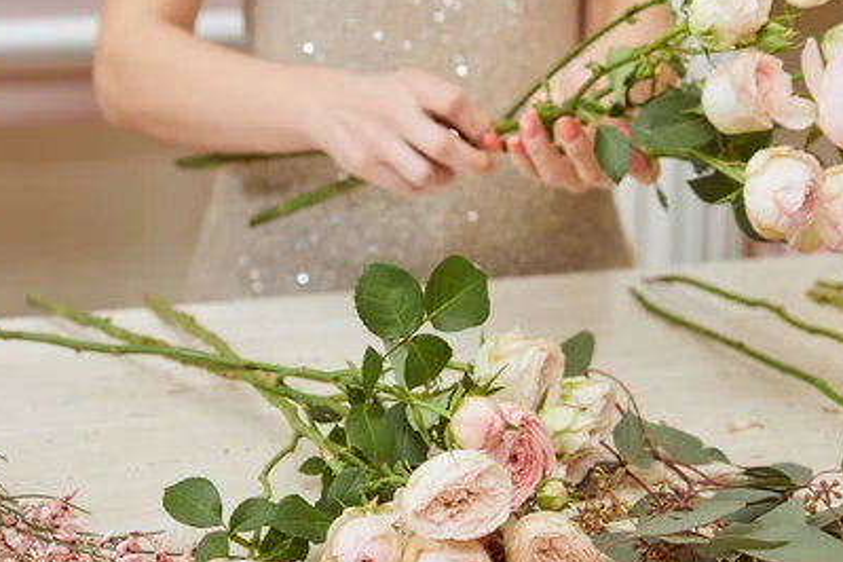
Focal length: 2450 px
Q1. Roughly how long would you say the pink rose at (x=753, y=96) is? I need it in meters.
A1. 0.07 meters.

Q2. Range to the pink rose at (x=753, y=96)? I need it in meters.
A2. 1.47 meters.

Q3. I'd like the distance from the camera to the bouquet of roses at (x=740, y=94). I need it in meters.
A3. 1.47 meters.

